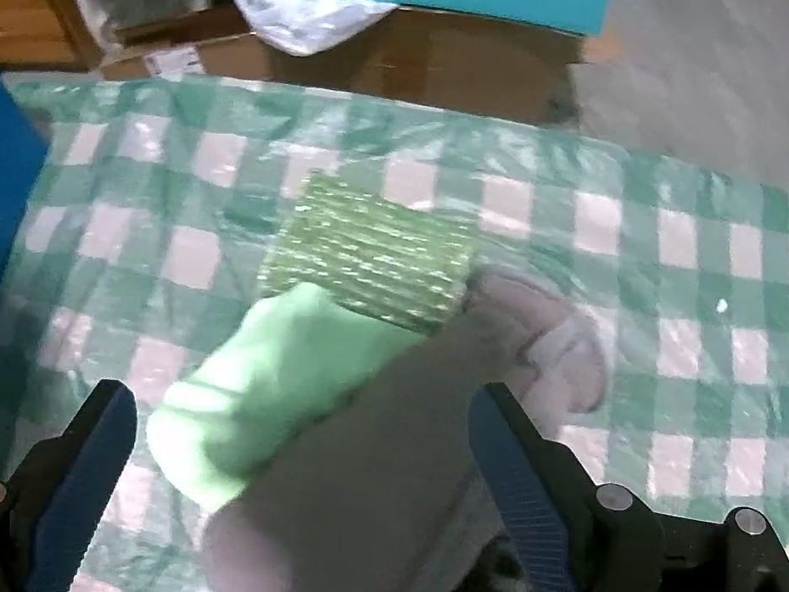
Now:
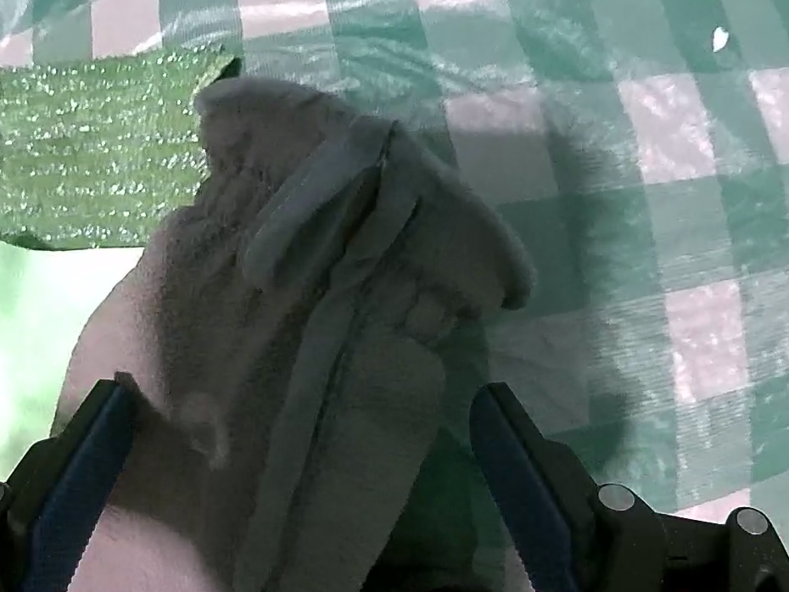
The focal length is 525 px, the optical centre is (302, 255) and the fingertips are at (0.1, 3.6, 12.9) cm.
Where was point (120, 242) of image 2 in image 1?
[390, 321]
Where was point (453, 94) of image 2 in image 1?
[577, 300]
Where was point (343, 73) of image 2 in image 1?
[527, 270]
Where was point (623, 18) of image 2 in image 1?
[674, 282]
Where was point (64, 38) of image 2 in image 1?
[362, 172]
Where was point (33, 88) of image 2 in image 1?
[347, 201]
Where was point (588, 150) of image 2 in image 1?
[633, 348]
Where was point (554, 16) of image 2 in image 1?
[639, 273]
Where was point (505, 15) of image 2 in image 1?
[614, 266]
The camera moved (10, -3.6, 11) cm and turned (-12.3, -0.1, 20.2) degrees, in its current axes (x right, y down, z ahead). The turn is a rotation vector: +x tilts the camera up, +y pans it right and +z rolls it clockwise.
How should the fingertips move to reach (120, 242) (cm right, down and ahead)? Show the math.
Match in image 1: (390, 321)
Lens distortion: small
With the camera's turn undone = (390, 321) rotated by (12.3, 0.1, -20.2) degrees = (389, 175)
Disparity in x = 389 - 120 = 269 px
Pixels from centre = 389 - 302 = 87 px
Depth = (focal length * move right - pixels from centre * move ahead) / disparity = (525 * 10 - 87 * 11) / 269 = (5250 - 957) / 269 = 4293 / 269 = 16.0 cm
Right of the camera ~ -5.8 cm
Down from the camera ~ -0.4 cm
Offset = (right, down, depth) - fingertips = (-5.8, -0.4, 16.0) - (0.1, 3.6, 12.9) = (-5.9, -4.0, 3.1) cm
Between the fingers? no
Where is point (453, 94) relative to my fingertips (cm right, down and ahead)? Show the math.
Match in image 1: (577, 300)
Lens distortion: too large to triangulate
Estimated depth ~ 15.1 cm
Right of the camera ~ 4.6 cm
Down from the camera ~ -4.9 cm
Offset = (right, down, depth) - fingertips = (4.6, -4.9, 15.1) - (0.1, 3.6, 12.9) = (4.5, -8.5, 2.2) cm
Between the fingers? no
